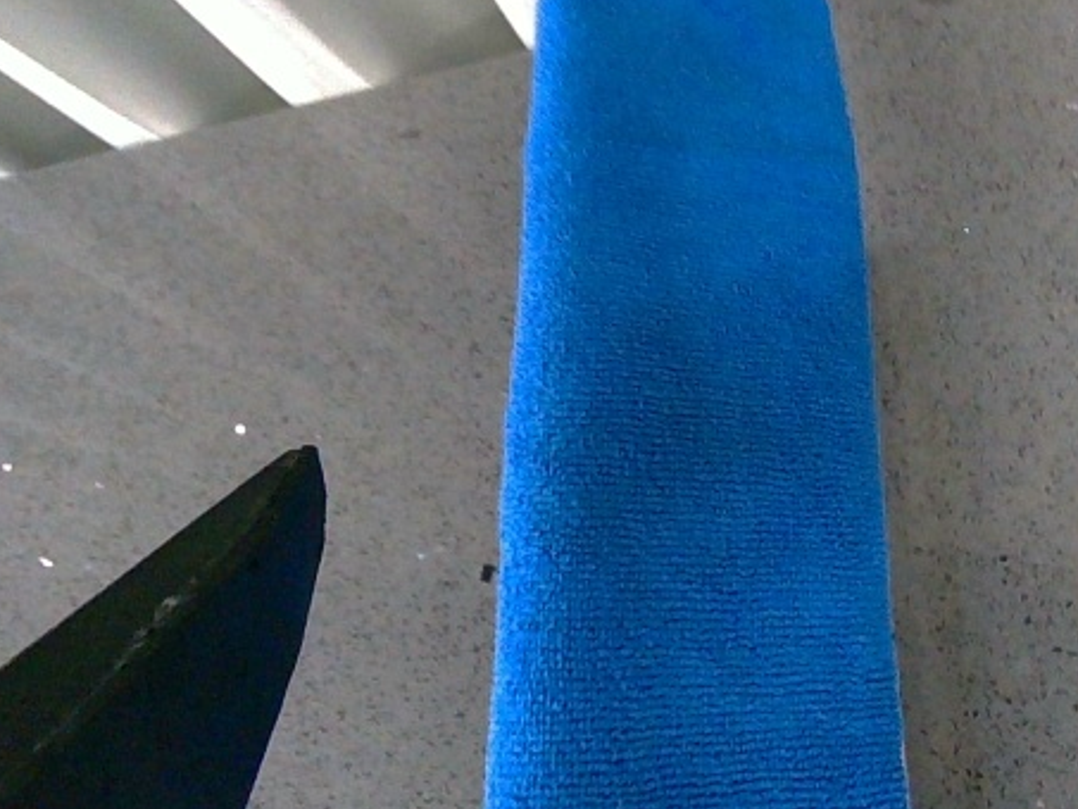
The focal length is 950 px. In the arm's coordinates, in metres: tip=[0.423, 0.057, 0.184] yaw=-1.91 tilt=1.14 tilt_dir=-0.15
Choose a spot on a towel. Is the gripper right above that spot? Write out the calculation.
Towel: pixel (696, 686)
Where the gripper would land: (881, 724)
Offset right in the image ≈ -0.037 m
Offset up in the image ≈ 0.006 m
Image right, in the arm's axes = (cos(yaw), sin(yaw)) = (cos(-1.91), sin(-1.91)) = (-0.333, -0.943)
Image up, in the arm's axes = (-sin(yaw), cos(yaw)) = (0.943, -0.333)
Move = offset right × image right + offset up × image up = -0.037 × (-0.333, -0.943) + 0.006 × (0.943, -0.333) = (0.018, 0.033) m
New position = tip + move = (0.423, 0.057) + (0.018, 0.033) = (0.441, 0.090) m
Distance to move = √(0.018² + 0.033²) = 0.038 m
Lined up (within 0.02 m)? 0.038 ≥ 0.02, so no
